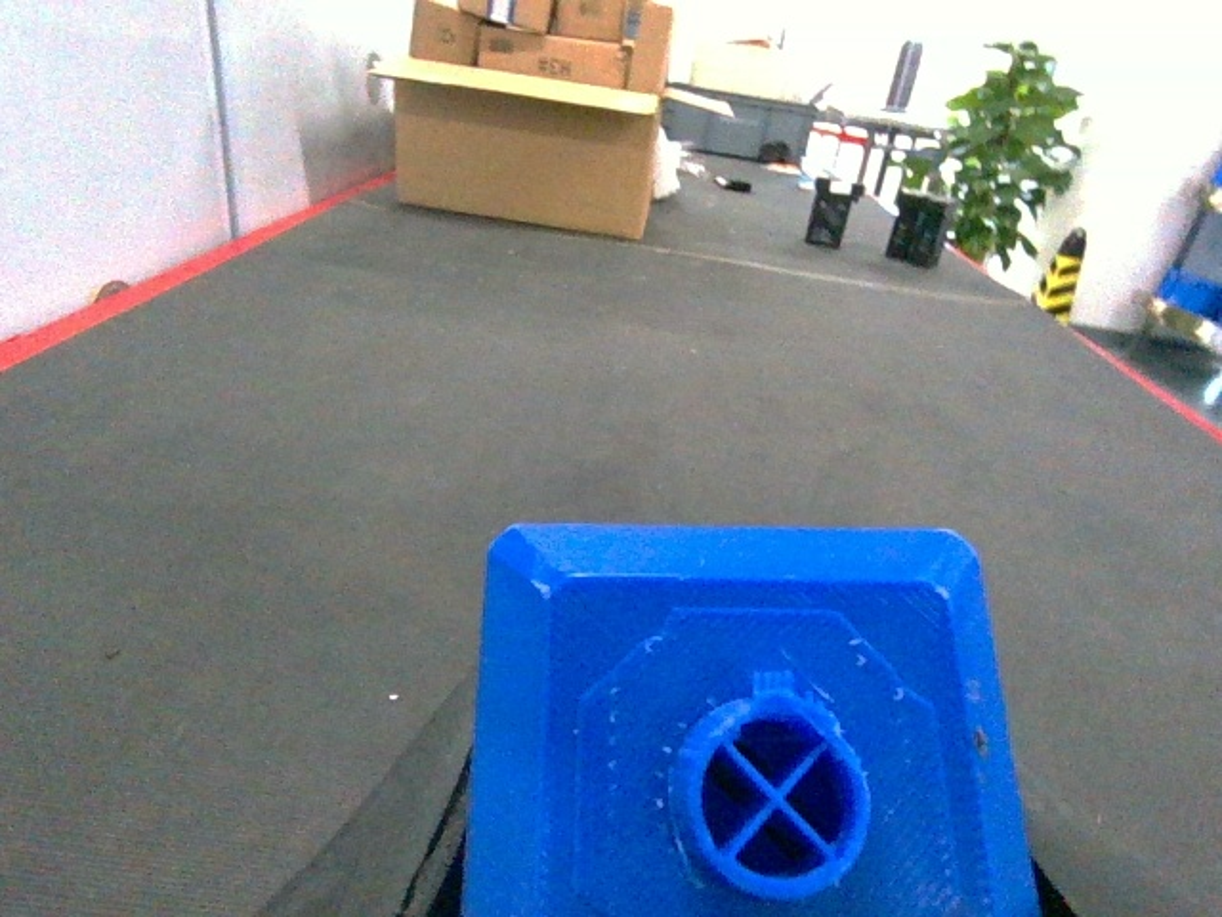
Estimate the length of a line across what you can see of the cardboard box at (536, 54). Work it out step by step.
Physical size ≈ 25.0 cm
Opposite edges: (479, 46), (627, 67)
Size in pixels = √((627 - 479)² + (67 - 46)²) = 149 px
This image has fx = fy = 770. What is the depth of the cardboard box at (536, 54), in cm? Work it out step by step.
Depth = focal length × physical size / size in pixels = 770 × 25.0 / 149 = 129.2 cm
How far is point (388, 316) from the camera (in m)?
0.898
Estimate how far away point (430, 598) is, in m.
0.473
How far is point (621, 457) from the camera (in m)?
0.671
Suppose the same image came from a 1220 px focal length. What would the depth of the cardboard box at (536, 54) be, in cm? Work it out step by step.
Depth = focal length × physical size / size in pixels = 1220 × 25.0 / 149 = 204.7 cm
